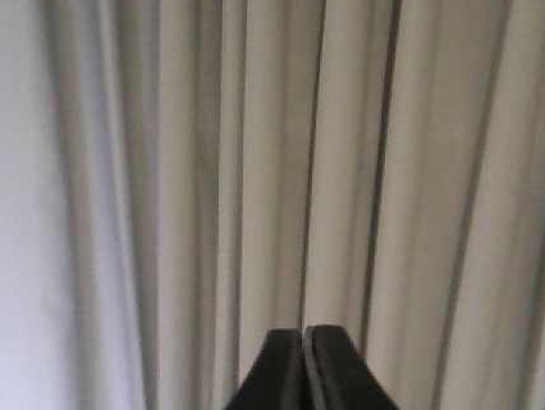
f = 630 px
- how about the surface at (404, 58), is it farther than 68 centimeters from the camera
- yes
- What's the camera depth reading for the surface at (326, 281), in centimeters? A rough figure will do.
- The surface at (326, 281) sits about 104 centimeters away.
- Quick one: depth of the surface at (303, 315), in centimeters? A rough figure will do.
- That's 107 centimeters.
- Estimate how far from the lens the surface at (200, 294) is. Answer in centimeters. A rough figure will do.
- The surface at (200, 294) sits about 111 centimeters away.
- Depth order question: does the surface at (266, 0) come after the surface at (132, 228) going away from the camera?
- no
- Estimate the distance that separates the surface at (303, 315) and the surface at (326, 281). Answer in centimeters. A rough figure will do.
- That's roughly 8 centimeters.
